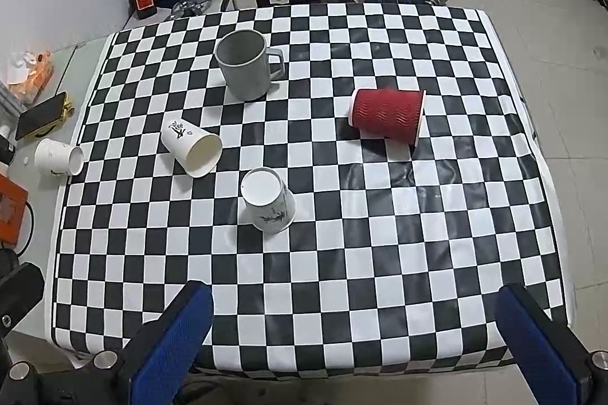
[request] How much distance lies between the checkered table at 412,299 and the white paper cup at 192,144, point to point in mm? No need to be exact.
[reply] 365 millimeters
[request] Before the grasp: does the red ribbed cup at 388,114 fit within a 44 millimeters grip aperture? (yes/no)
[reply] No
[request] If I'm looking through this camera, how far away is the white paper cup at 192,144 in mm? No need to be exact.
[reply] 448 millimeters
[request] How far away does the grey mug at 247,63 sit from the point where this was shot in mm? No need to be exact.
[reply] 476 millimeters
